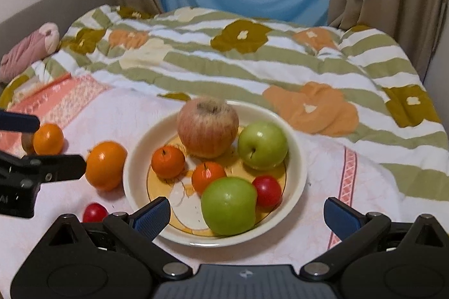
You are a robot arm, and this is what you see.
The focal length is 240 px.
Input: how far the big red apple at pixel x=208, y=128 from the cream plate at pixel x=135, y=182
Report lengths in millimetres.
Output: ~101 mm.
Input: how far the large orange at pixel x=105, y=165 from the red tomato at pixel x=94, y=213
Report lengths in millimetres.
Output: ~55 mm.
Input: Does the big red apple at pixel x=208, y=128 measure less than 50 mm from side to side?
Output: No.
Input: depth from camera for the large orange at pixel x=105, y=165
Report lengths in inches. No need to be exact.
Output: ~9 in.
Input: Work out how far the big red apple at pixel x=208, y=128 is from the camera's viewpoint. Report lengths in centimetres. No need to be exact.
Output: ~24 cm.
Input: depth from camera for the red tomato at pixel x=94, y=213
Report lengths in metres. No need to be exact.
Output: ~0.21 m.
